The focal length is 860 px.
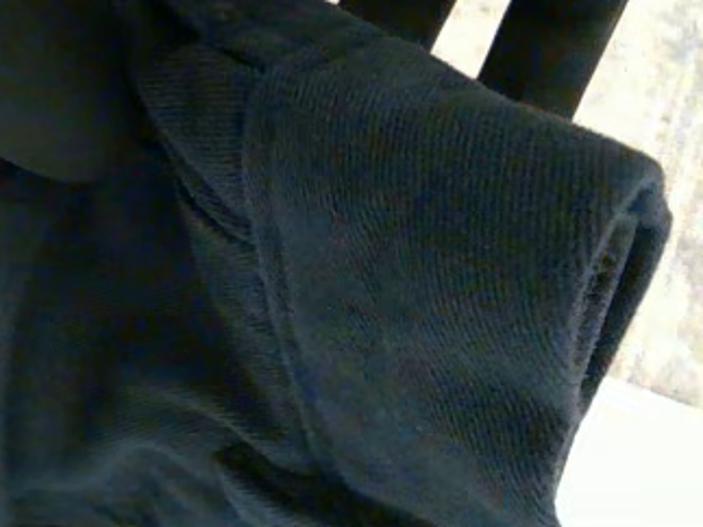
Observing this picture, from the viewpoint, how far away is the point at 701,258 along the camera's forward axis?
0.644 m

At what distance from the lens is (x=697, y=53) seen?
0.596 meters

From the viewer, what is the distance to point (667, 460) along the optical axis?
0.558 meters

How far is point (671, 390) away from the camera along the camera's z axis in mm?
669

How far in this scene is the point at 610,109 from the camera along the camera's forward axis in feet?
2.055

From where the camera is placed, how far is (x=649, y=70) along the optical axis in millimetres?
609
